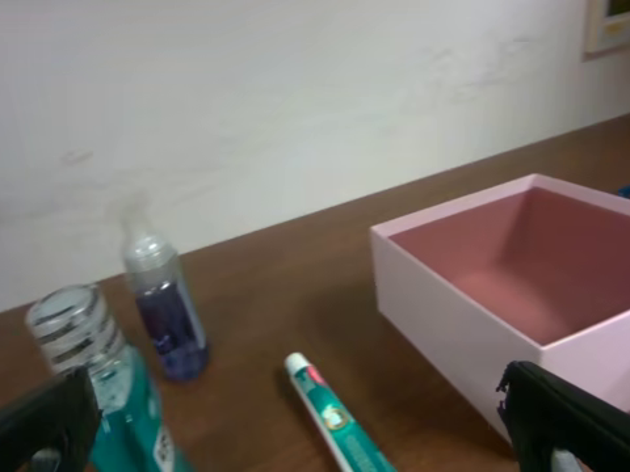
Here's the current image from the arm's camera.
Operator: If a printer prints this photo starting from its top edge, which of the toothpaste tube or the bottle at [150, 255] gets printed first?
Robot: the bottle
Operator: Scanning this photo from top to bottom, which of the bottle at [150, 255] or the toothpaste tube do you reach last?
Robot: the toothpaste tube
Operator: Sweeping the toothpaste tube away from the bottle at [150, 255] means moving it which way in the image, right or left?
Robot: right
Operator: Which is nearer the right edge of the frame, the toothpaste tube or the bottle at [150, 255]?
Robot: the toothpaste tube
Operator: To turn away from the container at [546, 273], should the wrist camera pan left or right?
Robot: left
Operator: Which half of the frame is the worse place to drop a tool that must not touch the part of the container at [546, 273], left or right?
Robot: right
